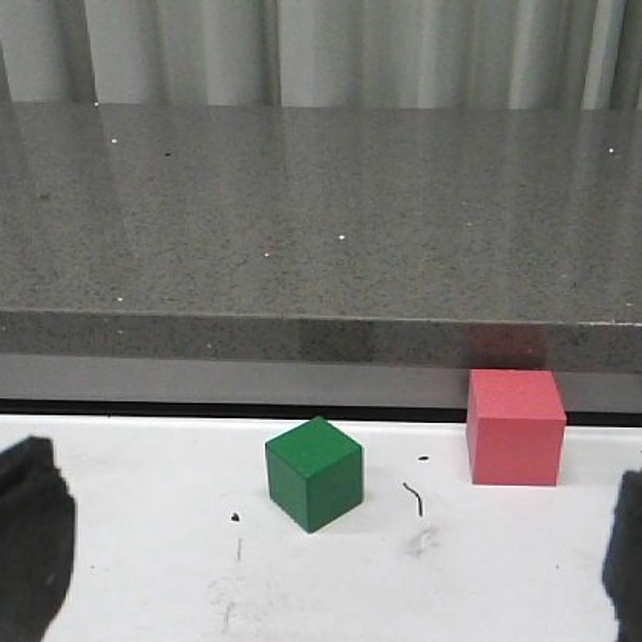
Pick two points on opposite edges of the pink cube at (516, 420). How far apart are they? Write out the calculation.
Actual size ~ 8.0 cm
Endpoints: (515, 483), (518, 371)
Apparent size = sqrt((518 - 515)**2 + (483 - 371)**2) = 112 px
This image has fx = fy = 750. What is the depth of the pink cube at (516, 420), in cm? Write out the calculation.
Depth = focal length * actual size / apparent size = 750 * 8.0 / 112 = 53.6 cm
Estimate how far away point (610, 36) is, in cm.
104.1
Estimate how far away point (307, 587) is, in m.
0.459
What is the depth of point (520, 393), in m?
0.528
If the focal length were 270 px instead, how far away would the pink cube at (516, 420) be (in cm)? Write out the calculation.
Depth = focal length * actual size / apparent size = 270 * 8.0 / 112 = 19.3 cm
